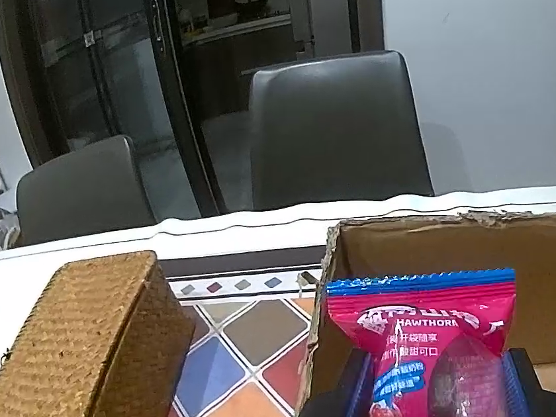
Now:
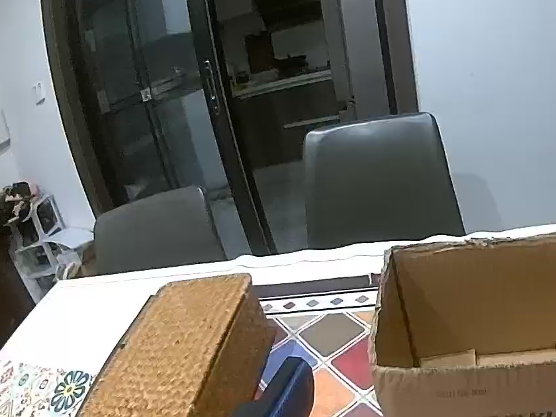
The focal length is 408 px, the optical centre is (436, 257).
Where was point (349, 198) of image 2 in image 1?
[300, 149]
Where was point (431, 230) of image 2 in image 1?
[394, 187]
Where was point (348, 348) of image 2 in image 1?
[285, 353]
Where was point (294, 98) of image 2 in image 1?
[255, 45]
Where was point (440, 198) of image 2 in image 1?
[406, 150]
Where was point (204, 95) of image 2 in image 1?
[150, 38]
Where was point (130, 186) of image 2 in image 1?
[73, 141]
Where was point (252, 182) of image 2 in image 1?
[199, 132]
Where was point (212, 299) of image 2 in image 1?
[107, 289]
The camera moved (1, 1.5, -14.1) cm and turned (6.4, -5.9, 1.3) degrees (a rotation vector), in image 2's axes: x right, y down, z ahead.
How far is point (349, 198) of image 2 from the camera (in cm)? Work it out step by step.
In image 1: (300, 149)
Lens distortion: too large to triangulate
Depth by eye ≈ 104.9 cm
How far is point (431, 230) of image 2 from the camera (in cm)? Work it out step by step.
In image 1: (394, 187)
Lens distortion: small
Without the rotation = (394, 187) rotated by (-6.4, 5.9, -1.3) degrees = (435, 234)
Shift in x = 435 - 431 = 4 px, too small to triangulate
Depth by eye ≈ 108.0 cm
